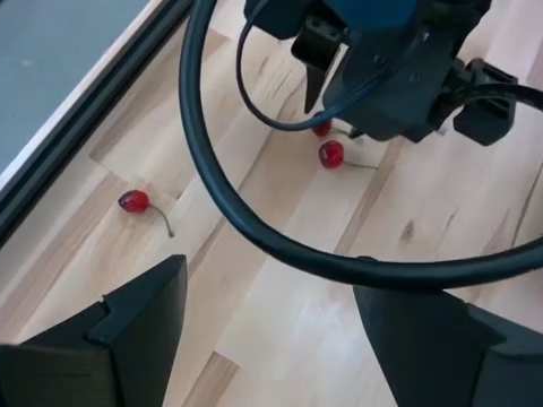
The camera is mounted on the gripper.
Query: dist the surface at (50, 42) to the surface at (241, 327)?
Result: Roughly 1432 millimeters.
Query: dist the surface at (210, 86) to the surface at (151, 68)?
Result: Roughly 59 millimeters.
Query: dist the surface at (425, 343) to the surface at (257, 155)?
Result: Roughly 261 millimeters.
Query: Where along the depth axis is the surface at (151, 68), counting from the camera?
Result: Roughly 334 millimeters.
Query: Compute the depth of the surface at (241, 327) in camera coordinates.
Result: Roughly 280 millimeters.
